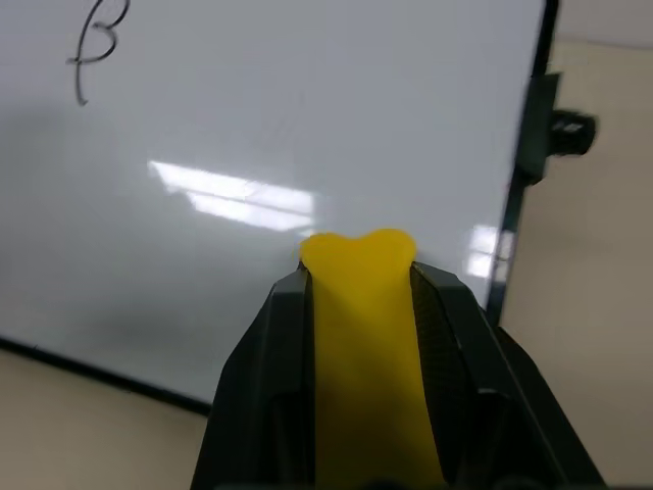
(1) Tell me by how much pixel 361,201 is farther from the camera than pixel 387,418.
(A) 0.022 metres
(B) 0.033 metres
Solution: (B)
